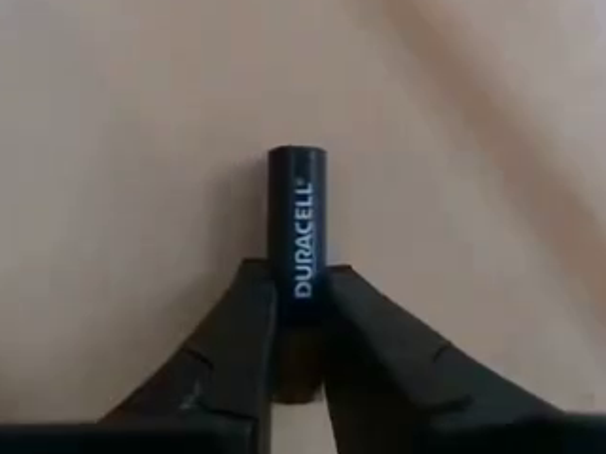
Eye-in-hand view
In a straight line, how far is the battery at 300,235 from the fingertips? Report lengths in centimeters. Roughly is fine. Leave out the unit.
2
